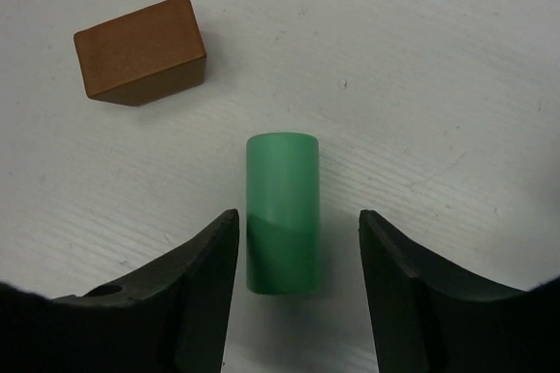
**Question:** What's the span of the mint cyl located at (283,213) along its longest direction? Measure in inches. Round it.
**Answer:** 2 inches.

**Question:** How distant is the counter located at (452,73) from the mint cyl located at (283,213)? Measure in inches. Round it.
**Answer:** 4 inches.

**Question:** Not the length, the width: how wide is the mint cyl located at (283,213)? Measure in inches. Round it.
**Answer:** 1 inch.

